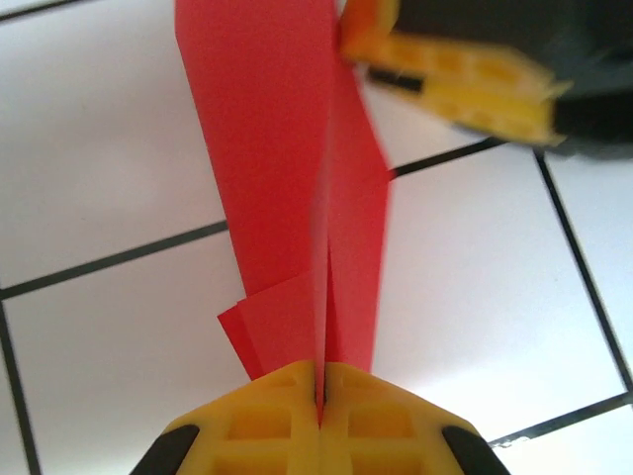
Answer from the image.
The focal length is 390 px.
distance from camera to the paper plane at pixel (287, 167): 140 millimetres
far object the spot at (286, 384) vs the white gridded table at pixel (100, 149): the white gridded table at pixel (100, 149)
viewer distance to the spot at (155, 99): 143 millimetres
